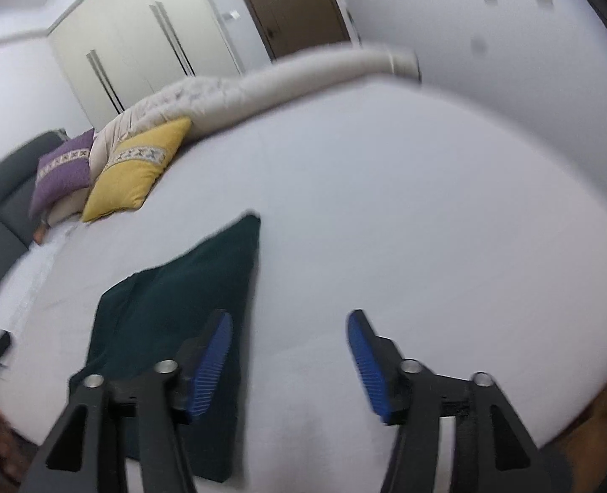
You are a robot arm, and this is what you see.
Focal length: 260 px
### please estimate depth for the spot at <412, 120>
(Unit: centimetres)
38.9

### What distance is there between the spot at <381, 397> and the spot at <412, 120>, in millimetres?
448

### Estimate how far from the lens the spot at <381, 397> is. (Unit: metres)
0.071

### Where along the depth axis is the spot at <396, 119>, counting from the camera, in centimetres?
41.4

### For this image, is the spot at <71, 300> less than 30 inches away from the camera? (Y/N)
Y

